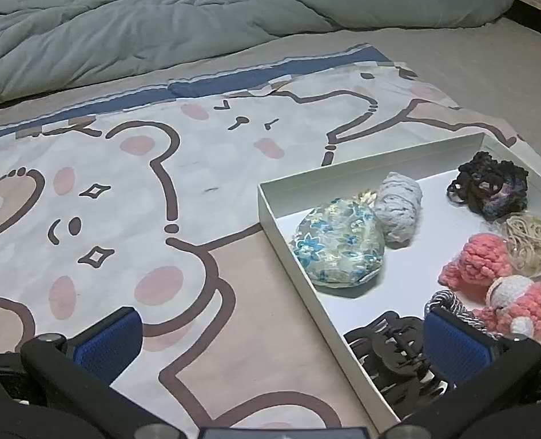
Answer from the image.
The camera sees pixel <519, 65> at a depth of 83 cm.
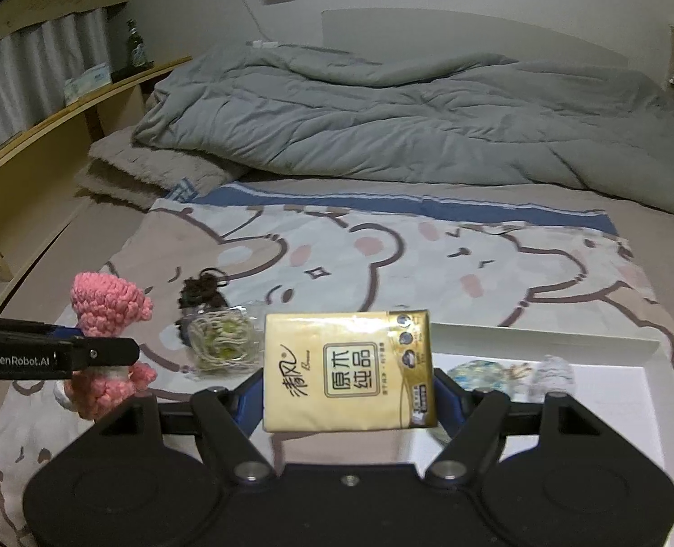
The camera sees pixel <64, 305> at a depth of 50 cm.
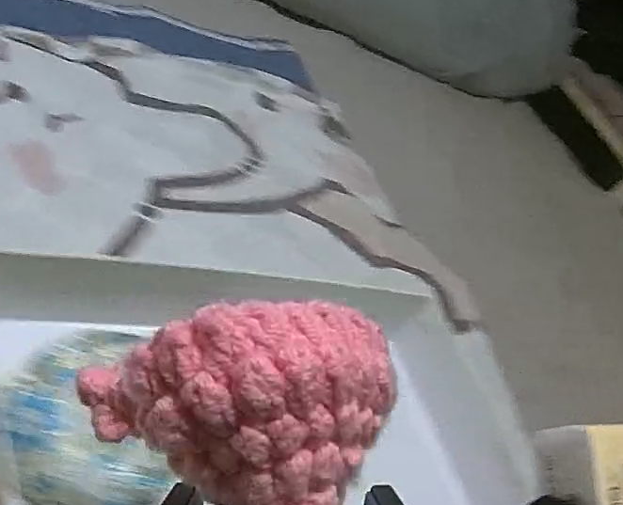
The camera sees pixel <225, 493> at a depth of 12 cm.
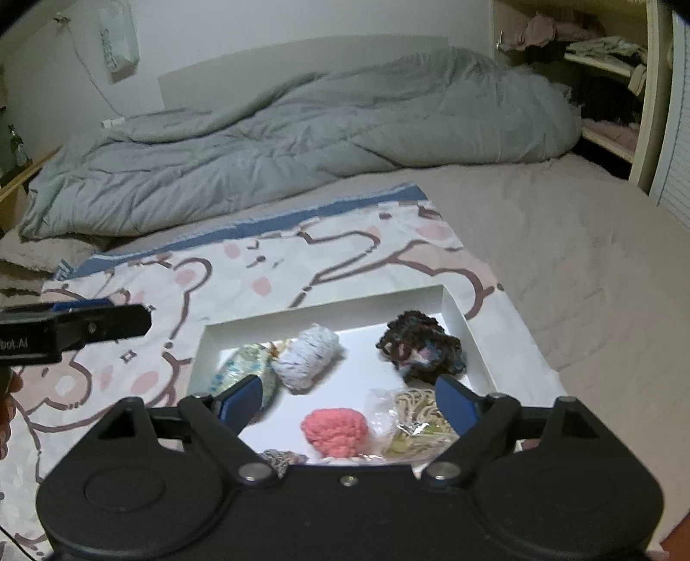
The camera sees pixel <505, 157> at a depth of 78 cm.
